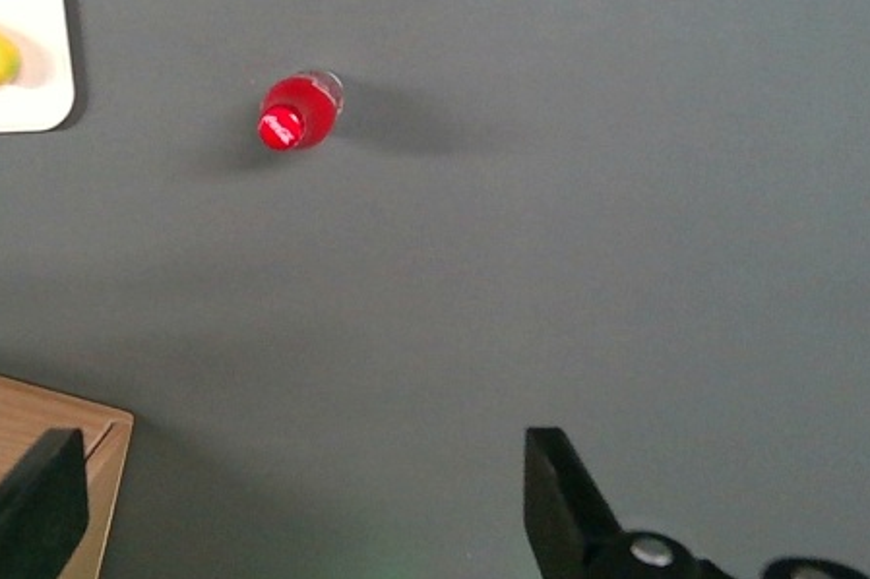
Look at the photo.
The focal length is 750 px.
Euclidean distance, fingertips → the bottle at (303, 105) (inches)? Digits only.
13.2
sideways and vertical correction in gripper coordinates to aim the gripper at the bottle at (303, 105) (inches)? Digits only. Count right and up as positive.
-0.7, 2.4
